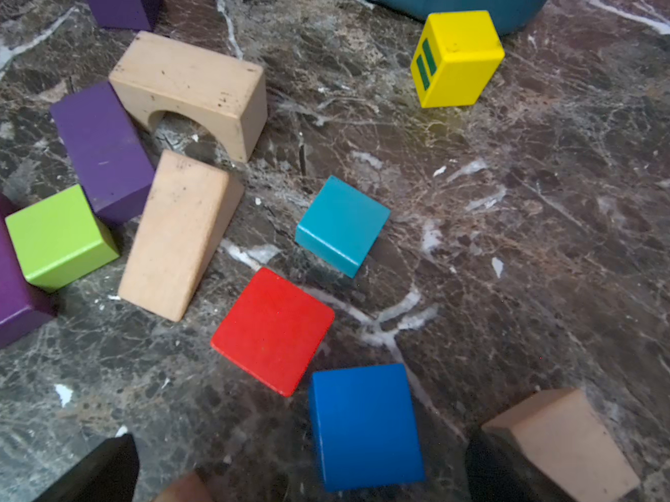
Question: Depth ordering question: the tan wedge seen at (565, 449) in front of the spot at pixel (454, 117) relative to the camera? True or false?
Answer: True.

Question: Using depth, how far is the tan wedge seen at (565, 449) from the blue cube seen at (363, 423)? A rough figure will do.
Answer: 3in.

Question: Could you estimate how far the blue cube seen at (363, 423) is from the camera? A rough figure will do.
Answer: 4in.

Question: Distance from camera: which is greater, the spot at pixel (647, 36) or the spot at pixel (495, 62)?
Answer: The spot at pixel (647, 36).

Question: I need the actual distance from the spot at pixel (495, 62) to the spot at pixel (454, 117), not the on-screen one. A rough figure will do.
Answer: 1in.

